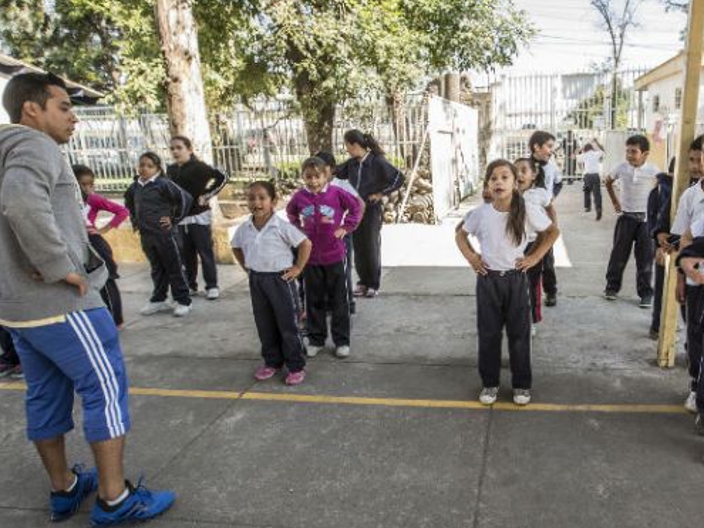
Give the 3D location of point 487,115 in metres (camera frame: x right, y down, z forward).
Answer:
(4.19, -4.57, 19.27)

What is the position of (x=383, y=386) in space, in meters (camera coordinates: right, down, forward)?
(0.23, 0.89, 4.47)

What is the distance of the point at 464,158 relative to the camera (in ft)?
50.2

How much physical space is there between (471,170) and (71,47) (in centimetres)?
2046

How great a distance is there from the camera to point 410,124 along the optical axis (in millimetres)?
12195

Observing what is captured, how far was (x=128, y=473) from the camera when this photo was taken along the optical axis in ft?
11.6

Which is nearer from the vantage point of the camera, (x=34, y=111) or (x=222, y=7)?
(x=34, y=111)

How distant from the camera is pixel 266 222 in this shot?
4.58m

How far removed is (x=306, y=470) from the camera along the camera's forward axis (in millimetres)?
3392

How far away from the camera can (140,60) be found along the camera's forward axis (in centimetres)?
1004

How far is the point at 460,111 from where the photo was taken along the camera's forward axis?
14.6 metres

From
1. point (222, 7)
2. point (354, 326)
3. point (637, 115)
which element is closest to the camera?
point (354, 326)

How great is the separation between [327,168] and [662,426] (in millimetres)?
3123

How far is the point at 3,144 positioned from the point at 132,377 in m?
2.74

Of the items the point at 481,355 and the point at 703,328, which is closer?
the point at 703,328

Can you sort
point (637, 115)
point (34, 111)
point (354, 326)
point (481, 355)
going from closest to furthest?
point (34, 111), point (481, 355), point (354, 326), point (637, 115)

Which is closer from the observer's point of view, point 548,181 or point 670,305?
point 670,305

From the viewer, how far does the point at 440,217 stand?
40.4ft

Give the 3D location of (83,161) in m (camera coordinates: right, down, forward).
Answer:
(-5.37, -2.04, 12.91)

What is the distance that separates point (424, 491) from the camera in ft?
10.1

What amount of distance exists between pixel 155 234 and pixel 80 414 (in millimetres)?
2578

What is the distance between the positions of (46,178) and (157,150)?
9706mm

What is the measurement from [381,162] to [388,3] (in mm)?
8913
